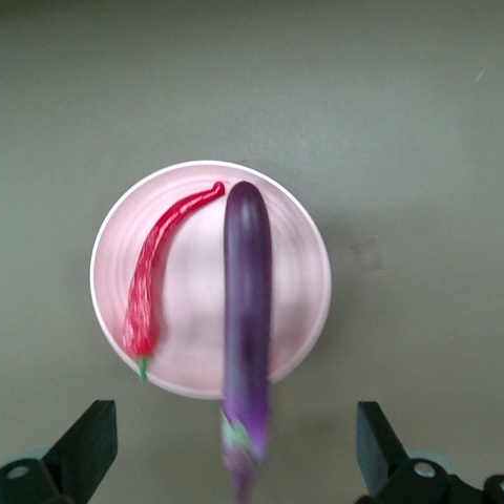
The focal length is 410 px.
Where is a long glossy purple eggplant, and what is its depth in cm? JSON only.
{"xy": [247, 240], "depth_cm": 23.6}
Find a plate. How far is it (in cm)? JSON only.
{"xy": [187, 364], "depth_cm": 36.1}
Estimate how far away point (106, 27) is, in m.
0.340
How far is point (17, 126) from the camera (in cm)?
35.1
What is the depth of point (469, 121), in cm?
33.6
